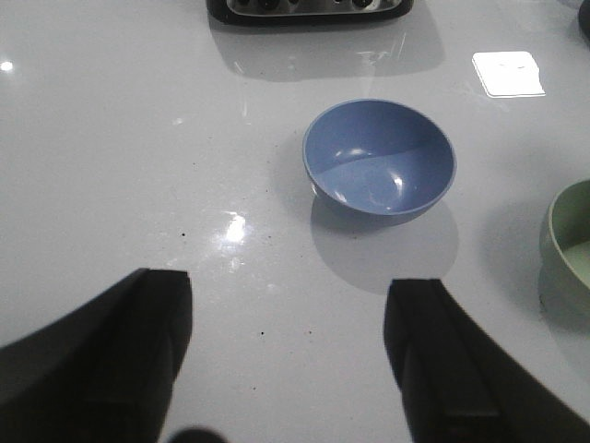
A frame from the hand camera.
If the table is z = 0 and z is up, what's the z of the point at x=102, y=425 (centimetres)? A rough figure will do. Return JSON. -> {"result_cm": 27}
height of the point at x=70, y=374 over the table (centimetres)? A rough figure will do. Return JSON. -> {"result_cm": 28}
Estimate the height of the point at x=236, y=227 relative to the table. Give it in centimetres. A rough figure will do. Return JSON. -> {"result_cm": 0}
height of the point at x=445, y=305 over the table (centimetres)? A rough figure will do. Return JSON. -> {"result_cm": 26}
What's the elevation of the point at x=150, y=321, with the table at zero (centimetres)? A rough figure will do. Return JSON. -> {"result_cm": 26}
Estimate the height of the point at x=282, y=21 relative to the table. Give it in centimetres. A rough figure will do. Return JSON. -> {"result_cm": 2}
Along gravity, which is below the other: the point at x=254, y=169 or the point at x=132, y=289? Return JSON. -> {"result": "point at x=254, y=169"}
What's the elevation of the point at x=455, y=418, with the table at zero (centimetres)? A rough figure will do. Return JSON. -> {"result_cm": 28}
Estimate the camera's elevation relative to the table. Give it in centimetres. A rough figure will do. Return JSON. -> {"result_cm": 35}
